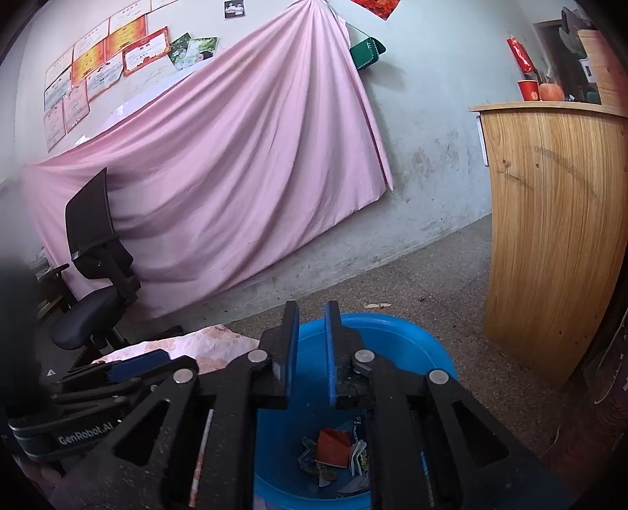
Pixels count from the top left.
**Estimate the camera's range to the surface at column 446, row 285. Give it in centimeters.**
96.3 cm.

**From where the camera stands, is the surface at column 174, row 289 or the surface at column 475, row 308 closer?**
The surface at column 475, row 308.

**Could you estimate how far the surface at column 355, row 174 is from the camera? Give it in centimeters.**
103.3 cm.

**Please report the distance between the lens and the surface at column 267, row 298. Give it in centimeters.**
121.5 cm.

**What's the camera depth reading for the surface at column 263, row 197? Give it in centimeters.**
99.4 cm.

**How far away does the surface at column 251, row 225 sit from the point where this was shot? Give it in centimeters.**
101.2 cm.

